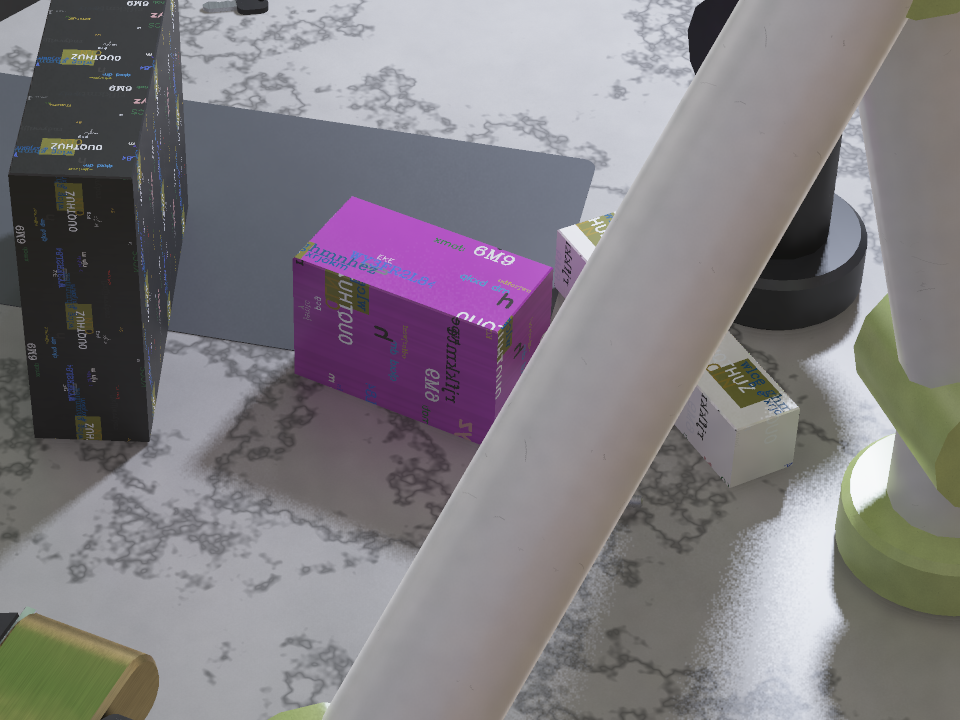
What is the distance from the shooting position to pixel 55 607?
53.94 inches

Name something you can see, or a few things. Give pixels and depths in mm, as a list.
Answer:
- box [100,214]: 1362 mm

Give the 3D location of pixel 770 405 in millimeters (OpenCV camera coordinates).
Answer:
(146, 23, 1433)

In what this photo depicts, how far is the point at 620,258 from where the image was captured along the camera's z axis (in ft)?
3.629

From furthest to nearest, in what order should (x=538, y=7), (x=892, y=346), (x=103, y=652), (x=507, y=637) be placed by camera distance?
1. (x=538, y=7)
2. (x=892, y=346)
3. (x=103, y=652)
4. (x=507, y=637)

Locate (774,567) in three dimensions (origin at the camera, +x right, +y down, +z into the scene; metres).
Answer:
(0.145, 0.102, 1.404)

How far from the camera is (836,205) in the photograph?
5.146 ft

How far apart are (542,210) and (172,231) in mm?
218

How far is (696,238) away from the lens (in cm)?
109.9

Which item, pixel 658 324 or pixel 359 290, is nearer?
pixel 658 324

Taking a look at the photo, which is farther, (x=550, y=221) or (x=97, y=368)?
(x=550, y=221)

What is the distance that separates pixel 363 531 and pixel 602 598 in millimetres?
125

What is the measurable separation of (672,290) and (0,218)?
0.605 meters

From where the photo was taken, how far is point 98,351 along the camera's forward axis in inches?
55.85

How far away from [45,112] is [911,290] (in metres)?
0.428

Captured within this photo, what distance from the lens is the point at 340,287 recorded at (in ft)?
4.742

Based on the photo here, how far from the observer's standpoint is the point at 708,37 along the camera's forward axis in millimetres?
1462

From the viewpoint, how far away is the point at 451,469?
1.451 meters
